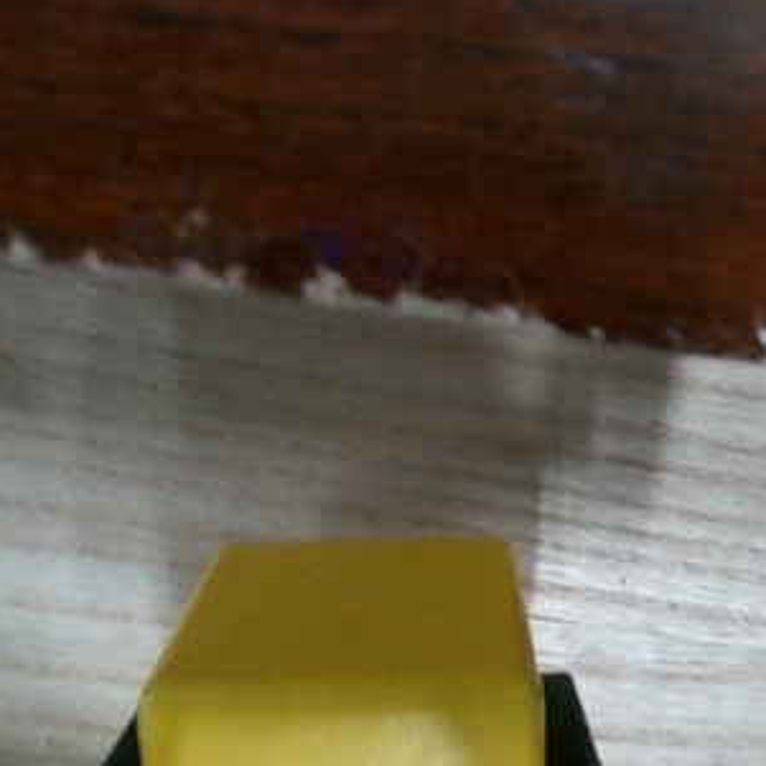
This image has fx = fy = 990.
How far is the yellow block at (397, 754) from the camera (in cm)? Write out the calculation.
Real span ≈ 4.9 cm
Endpoints: (141, 754), (543, 754)
Span in pixels = 543 − 141 = 402 px
Depth = focal length × real span ÷ span in pixels = 990 × 4.9 ÷ 402 = 12.1 cm
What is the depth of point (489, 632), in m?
0.13
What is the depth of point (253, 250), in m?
0.08
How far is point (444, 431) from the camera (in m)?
0.18
